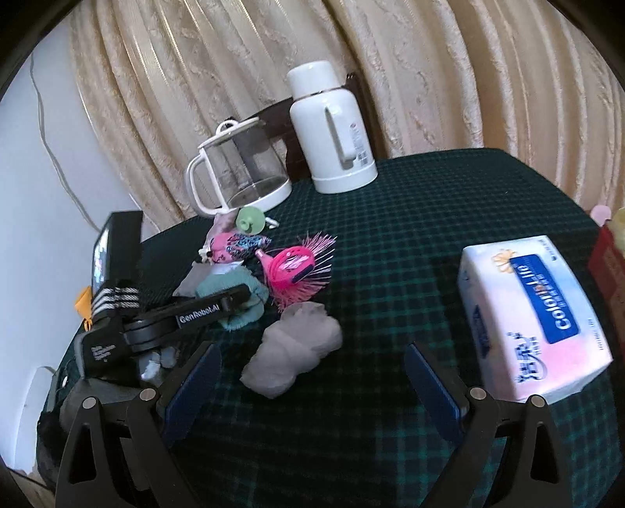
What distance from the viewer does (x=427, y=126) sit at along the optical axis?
20.88 inches

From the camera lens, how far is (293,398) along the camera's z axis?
0.17m

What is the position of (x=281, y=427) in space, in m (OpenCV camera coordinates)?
(-0.025, 0.113, 0.154)

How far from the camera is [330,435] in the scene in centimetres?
14.0

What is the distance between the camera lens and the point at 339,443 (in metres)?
0.13

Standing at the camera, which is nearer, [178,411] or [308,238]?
[178,411]

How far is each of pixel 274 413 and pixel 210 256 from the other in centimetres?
22.9

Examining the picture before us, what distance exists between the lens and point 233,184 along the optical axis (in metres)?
0.42

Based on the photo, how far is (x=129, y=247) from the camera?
0.13m

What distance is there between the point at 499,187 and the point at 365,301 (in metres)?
0.30

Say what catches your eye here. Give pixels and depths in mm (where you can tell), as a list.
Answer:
- crumpled white-grey cloth (293,352): 164 mm
- teal cloth (231,285)
- tissue pack (527,313)
- green checked tablecloth (391,254): 252 mm

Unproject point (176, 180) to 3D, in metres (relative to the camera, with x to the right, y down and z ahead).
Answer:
(-0.447, -0.309, 0.646)

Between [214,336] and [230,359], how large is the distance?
4.6 centimetres

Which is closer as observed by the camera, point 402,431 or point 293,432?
point 402,431

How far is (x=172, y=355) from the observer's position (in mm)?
166

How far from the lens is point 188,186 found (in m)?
0.39

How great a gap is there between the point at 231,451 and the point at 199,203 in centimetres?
41.9

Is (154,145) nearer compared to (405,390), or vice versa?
(405,390)
